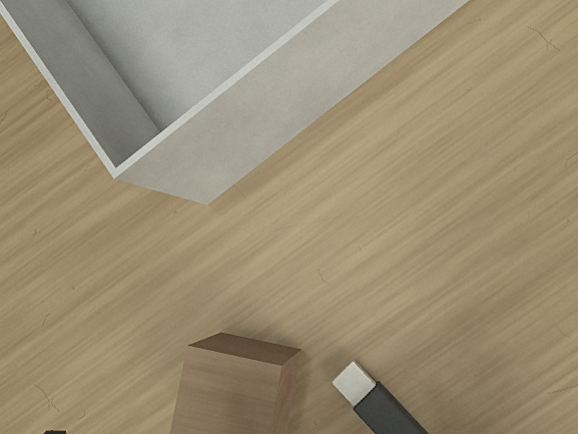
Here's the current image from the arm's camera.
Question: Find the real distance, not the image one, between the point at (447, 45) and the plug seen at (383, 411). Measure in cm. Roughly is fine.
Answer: 18 centimetres.

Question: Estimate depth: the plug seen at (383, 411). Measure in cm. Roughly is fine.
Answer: 24 centimetres.

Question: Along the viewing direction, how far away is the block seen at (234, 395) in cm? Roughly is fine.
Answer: 22 centimetres.

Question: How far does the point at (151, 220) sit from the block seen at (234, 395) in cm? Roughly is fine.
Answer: 11 centimetres.

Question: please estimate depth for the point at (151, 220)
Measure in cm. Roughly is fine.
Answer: 28 centimetres.

